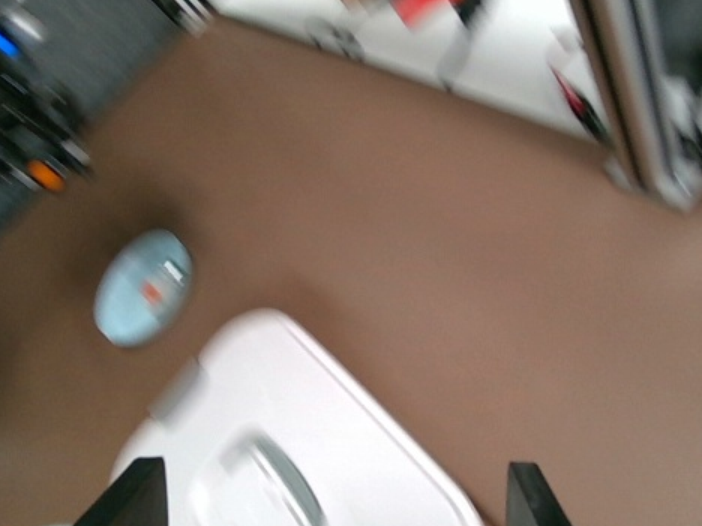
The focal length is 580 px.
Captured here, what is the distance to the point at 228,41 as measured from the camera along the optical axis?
4.078 feet

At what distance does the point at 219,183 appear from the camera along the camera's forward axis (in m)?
0.981

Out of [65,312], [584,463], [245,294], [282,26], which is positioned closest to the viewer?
[584,463]

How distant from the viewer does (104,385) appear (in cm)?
88.0

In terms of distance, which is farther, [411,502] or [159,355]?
[159,355]

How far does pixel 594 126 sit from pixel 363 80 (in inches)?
15.75

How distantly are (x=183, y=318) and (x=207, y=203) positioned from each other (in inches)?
8.40

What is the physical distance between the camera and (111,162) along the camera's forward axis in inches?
49.18

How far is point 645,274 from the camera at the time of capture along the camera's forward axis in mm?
518

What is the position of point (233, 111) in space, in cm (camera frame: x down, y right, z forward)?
(-27.9, -21.5, 107.9)

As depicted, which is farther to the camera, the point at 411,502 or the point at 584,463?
the point at 584,463

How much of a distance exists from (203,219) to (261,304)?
0.815ft

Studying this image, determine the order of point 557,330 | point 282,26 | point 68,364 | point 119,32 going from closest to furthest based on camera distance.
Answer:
1. point 557,330
2. point 68,364
3. point 282,26
4. point 119,32

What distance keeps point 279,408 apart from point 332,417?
0.175 feet

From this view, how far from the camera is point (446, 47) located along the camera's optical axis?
84.4 cm

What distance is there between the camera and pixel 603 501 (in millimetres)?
448

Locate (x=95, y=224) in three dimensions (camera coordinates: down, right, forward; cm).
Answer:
(-7.6, -49.5, 115.1)

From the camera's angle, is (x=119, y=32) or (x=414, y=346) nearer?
(x=414, y=346)

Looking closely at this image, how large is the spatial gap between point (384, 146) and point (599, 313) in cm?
39.5

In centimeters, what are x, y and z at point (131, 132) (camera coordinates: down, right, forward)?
(-28.1, -47.2, 127.2)

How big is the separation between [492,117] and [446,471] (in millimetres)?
430

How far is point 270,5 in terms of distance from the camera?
48.09 inches

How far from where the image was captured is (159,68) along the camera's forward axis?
53.80 inches
